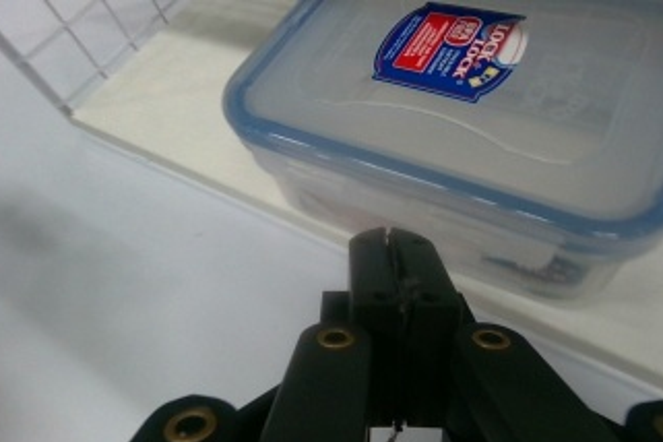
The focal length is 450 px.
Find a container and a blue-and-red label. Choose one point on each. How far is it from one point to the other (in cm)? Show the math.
Container: pixel (502, 127), depth ≈ 10.8 cm
Blue-and-red label: pixel (451, 52), depth ≈ 12.5 cm
Gap across the image ≈ 2.7 cm
Depth gap = 12.5 - 10.8 = 1.7 cm
Distance = √(gap across the image² + depth gap²) = √(2.7² + 1.7²) = 3.2 cm
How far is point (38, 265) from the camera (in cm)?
20.2
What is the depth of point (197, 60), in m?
0.237
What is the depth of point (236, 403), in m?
0.153
